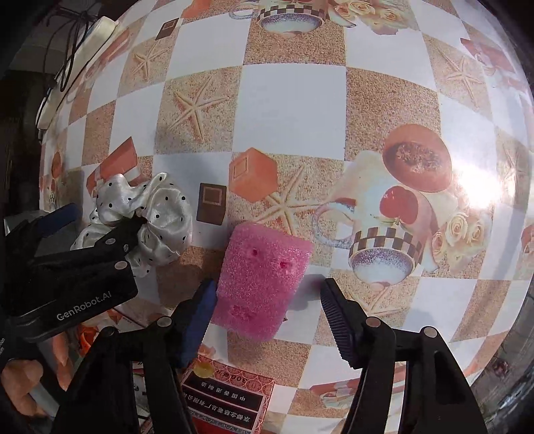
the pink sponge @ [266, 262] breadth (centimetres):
4.1
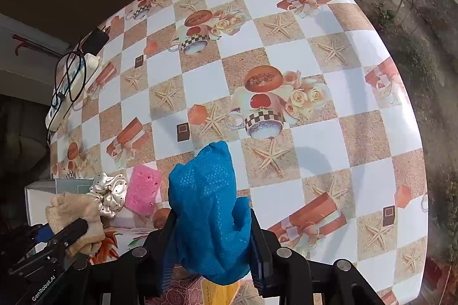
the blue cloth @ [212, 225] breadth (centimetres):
3.6
